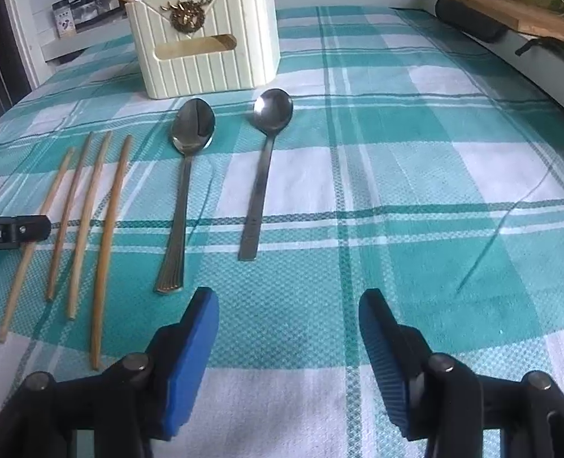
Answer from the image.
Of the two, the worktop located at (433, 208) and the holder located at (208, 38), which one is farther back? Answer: holder
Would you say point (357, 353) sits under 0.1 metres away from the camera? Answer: no
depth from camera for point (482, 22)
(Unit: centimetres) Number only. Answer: 39.2
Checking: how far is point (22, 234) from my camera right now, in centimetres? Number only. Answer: 18.7
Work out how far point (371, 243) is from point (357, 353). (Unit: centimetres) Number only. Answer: 6.8
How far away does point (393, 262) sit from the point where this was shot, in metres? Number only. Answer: 0.179
